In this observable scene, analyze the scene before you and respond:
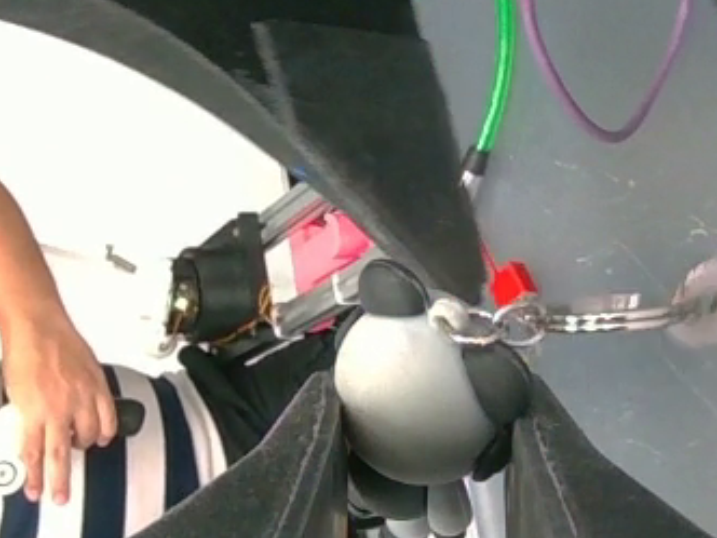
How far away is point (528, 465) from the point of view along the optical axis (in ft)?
0.334

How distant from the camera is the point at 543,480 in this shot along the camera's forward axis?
0.096 meters

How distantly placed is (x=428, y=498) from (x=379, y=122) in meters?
0.099

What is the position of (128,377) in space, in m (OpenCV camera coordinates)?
(-0.229, 0.109, 0.969)

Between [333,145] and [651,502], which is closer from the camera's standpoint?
[651,502]

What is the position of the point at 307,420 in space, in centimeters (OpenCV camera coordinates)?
(-0.6, 1.9, 11.8)

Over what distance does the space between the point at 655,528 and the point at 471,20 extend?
0.718m

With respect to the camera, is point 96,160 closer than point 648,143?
No

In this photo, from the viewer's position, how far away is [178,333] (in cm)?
107.1

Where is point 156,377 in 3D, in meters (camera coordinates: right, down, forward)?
(-0.206, 0.111, 0.992)

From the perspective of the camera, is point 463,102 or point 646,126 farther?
point 463,102

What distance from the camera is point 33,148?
2.257 meters

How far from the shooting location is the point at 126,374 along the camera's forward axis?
0.971m

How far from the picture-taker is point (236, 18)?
193mm

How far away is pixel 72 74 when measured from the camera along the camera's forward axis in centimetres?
236.1

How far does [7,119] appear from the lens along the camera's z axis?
2.248 m

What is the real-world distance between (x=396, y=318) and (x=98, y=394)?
0.736 meters

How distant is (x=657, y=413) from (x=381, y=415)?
53.0 centimetres

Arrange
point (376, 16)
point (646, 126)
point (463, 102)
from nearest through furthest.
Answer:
point (376, 16), point (646, 126), point (463, 102)

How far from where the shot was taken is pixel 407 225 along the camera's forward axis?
8.08 inches

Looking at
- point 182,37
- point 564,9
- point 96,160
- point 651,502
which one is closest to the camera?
point 651,502

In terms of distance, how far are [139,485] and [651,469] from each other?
1.650ft

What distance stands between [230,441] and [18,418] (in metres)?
0.261
